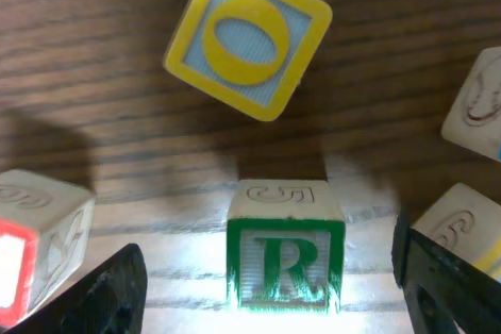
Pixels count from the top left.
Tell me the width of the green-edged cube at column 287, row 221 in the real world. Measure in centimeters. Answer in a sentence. In reality, the green-edged cube at column 287, row 221 is 2.9 cm wide.
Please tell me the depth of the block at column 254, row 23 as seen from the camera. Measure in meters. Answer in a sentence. In camera coordinates, the block at column 254, row 23 has a depth of 0.076 m.
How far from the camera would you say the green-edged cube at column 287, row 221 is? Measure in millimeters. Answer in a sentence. Looking through the camera, the green-edged cube at column 287, row 221 is about 85 mm away.
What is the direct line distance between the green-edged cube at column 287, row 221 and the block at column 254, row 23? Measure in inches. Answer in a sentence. The block at column 254, row 23 lies at a distance from the green-edged cube at column 287, row 221 of about 1.9 in.
